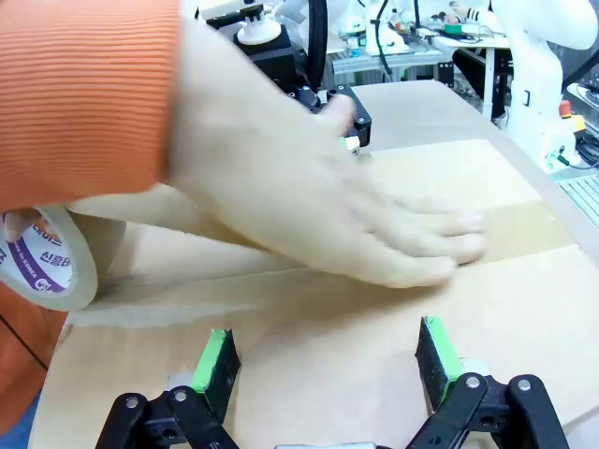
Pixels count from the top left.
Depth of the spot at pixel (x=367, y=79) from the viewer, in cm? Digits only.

179.9

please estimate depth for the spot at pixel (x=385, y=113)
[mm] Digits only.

578

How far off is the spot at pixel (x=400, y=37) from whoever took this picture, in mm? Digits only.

1506

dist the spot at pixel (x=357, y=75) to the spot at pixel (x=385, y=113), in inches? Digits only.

53.4

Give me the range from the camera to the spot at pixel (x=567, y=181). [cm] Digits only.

55.9

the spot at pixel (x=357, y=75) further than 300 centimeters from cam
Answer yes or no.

No.

